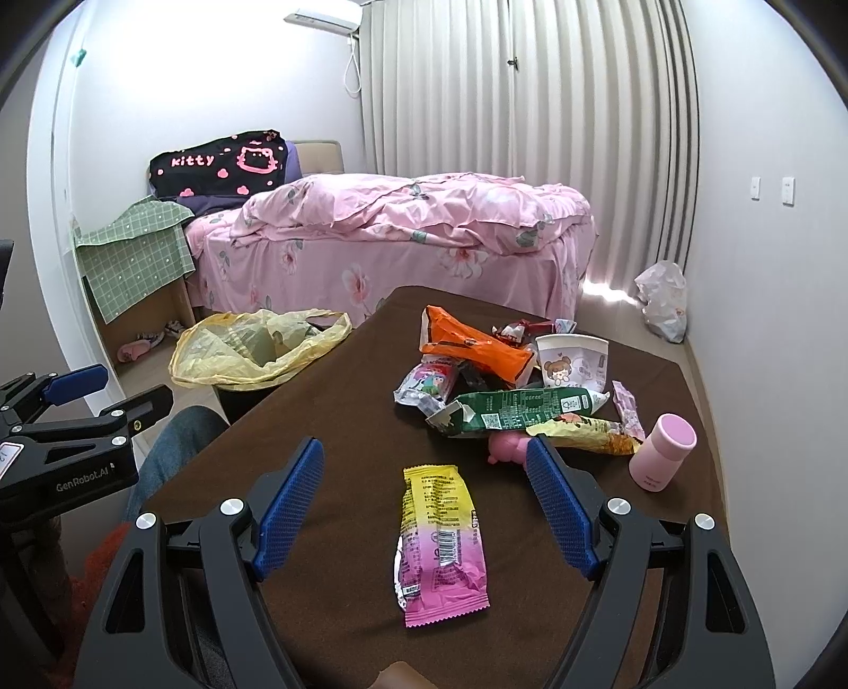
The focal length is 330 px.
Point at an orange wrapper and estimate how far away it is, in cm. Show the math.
Position in the image: (445, 336)
Edge pixels: (421, 326), (532, 366)
Apparent size = sqrt((532 - 421)^2 + (366 - 326)^2) = 118 px
Actual size: about 13.7 cm
Depth = focal length * actual size / apparent size = 330 * 13.7 / 118 = 38.3 cm
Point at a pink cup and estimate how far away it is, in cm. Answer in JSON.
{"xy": [672, 439], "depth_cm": 23.2}
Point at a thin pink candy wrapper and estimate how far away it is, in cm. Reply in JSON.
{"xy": [440, 575], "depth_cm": 18.7}
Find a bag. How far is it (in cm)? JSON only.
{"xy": [257, 350], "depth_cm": 49.1}
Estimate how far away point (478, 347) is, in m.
0.33
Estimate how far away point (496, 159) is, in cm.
208.5
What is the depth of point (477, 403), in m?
0.27
